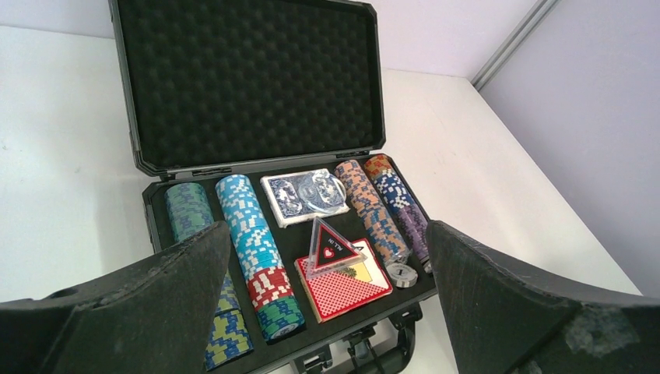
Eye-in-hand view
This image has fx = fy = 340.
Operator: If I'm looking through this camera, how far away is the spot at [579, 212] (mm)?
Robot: 757
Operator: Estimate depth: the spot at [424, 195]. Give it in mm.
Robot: 565
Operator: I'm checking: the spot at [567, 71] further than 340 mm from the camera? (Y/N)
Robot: Y
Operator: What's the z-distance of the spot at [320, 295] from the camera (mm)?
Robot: 325
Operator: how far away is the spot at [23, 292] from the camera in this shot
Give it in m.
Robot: 0.290
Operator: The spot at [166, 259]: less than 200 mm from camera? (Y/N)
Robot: Y
